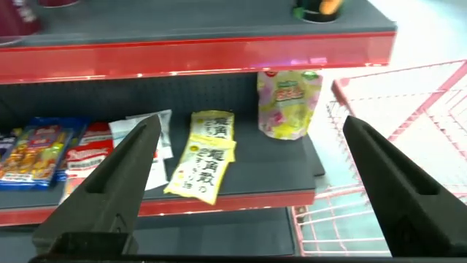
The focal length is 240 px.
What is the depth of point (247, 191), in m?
0.61
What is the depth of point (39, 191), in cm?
61.0
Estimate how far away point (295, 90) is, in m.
0.64
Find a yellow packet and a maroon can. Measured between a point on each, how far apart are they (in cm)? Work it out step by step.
Yellow packet: pixel (208, 153), depth: about 65.4 cm
Maroon can: pixel (20, 24), depth: about 27.6 cm
Difference in the image plane: about 25.4 cm
Depth difference = 65.4 - 27.6 = 37.8 cm
Straight-line distance = sqrt(difference in the image plane^2 + depth difference^2) = sqrt(25.4^2 + 37.8^2) = 45.5 cm
